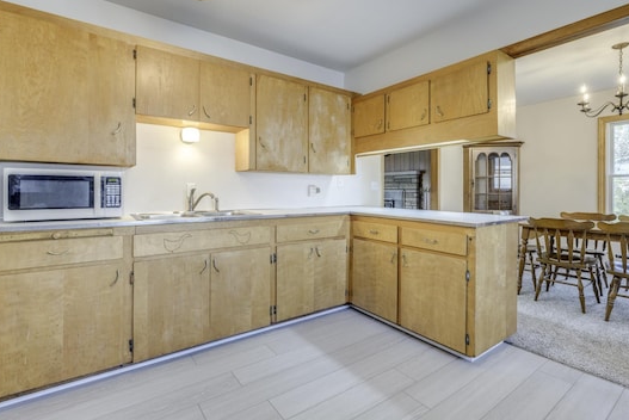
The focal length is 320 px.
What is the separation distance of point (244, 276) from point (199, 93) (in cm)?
146

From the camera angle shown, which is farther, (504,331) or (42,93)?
(504,331)

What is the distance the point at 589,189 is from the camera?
14.4ft

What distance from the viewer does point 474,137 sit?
7.77ft

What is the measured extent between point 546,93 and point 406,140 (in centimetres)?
307

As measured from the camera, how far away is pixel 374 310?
9.13 feet

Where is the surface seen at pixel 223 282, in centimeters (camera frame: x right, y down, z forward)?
(-66, 52, 235)

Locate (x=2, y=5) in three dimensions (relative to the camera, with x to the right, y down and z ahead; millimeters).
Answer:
(-1776, -1173, 1822)

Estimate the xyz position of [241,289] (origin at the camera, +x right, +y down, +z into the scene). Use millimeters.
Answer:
(-544, 594, 2426)

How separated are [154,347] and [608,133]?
587cm

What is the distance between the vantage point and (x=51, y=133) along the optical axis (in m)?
1.98

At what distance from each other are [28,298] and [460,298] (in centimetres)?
252

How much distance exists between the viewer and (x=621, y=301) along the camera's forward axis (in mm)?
3128

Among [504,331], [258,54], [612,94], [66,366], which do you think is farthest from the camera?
[612,94]

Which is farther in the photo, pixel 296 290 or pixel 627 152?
pixel 627 152

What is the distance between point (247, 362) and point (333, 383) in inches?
24.0

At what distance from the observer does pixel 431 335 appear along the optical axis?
230cm

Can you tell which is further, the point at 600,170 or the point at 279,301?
the point at 600,170

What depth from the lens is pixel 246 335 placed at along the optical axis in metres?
2.51

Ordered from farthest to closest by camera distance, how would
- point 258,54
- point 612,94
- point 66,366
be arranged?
point 612,94 > point 258,54 > point 66,366

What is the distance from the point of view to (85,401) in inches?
70.5

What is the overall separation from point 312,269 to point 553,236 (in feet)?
8.31

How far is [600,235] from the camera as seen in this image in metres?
2.97
